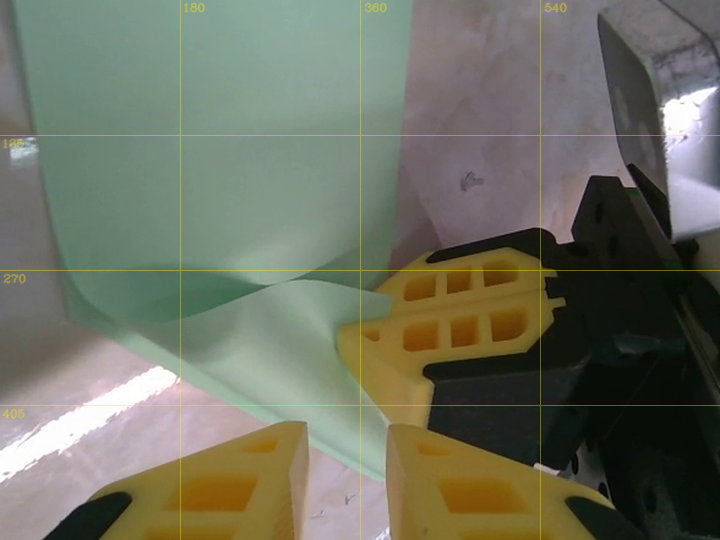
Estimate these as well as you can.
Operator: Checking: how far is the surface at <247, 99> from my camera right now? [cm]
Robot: About 12 cm
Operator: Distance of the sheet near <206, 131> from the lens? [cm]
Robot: About 11 cm
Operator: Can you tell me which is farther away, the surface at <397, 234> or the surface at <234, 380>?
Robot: The surface at <397, 234>
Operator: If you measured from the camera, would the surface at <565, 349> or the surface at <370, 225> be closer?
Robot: The surface at <565, 349>
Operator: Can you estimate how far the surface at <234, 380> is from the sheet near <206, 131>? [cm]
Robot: About 7 cm
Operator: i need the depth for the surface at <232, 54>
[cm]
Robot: About 11 cm
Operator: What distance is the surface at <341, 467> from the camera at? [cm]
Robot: About 17 cm
